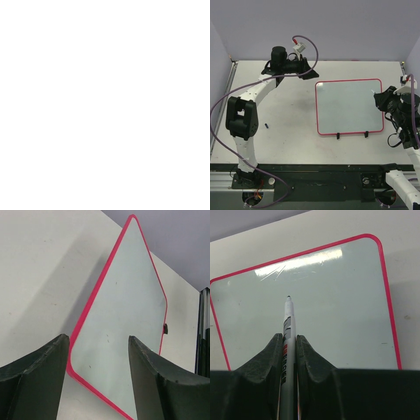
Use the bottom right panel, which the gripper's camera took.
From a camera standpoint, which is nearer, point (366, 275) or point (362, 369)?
point (362, 369)

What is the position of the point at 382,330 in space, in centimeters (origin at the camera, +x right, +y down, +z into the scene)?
(10.6, 2.4, 31.6)

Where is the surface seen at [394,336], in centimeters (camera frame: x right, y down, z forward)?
(12.3, 3.4, 31.1)

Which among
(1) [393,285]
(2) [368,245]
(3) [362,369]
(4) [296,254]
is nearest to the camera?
(3) [362,369]

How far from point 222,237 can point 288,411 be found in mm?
775

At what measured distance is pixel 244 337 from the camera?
15.96 inches

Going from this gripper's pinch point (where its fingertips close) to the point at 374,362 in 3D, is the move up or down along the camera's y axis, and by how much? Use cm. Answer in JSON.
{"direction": "down", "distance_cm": 6.1}

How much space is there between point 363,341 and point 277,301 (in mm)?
178

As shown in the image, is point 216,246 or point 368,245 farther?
point 216,246

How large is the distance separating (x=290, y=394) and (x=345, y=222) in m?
0.549

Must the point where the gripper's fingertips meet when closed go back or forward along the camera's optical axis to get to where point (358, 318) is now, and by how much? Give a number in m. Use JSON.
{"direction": "forward", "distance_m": 0.179}

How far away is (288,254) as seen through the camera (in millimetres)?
564

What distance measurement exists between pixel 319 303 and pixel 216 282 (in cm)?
22.8

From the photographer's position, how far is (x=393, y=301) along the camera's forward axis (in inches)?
17.04

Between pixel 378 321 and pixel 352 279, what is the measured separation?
7.9 centimetres

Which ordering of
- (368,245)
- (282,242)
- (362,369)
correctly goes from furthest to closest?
(282,242)
(368,245)
(362,369)

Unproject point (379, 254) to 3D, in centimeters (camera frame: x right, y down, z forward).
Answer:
(9.6, -9.1, 29.7)

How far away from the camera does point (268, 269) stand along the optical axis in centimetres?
37.5

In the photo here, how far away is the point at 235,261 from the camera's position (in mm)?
621

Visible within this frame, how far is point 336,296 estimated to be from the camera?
33.4 cm

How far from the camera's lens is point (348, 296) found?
12.84 inches

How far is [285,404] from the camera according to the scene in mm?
93

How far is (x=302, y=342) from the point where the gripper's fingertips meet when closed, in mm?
32

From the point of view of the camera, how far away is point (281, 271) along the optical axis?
36.6 centimetres

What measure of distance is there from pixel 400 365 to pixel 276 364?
0.942 ft

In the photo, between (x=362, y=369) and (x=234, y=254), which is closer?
(x=362, y=369)

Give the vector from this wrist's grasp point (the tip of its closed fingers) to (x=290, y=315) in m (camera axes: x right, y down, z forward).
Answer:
(0.000, -0.018, 0.010)
